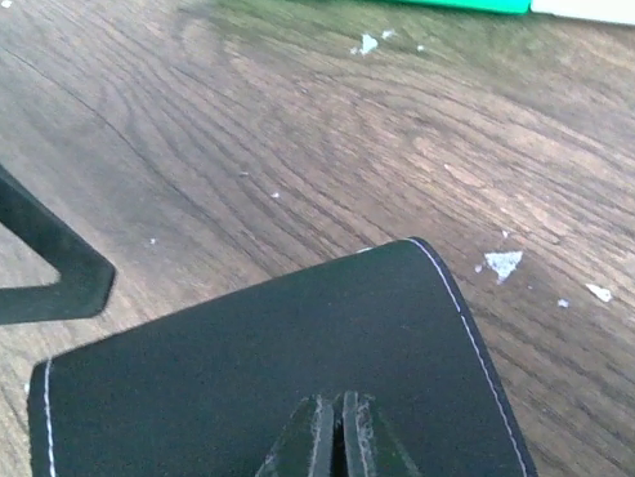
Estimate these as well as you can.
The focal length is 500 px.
distance from camera to the spot at pixel (311, 462) ... 6.7 cm
the spot at pixel (276, 263) vs the spot at pixel (31, 97) nearer camera ... The spot at pixel (276, 263)
viewer distance to the spot at pixel (14, 457) ... 24.2 cm
lens-to-spot at pixel (540, 67) distance ... 27.5 cm
depth reading for the spot at pixel (144, 164) ... 30.7 cm
distance from camera to the spot at pixel (505, 244) ... 23.4 cm
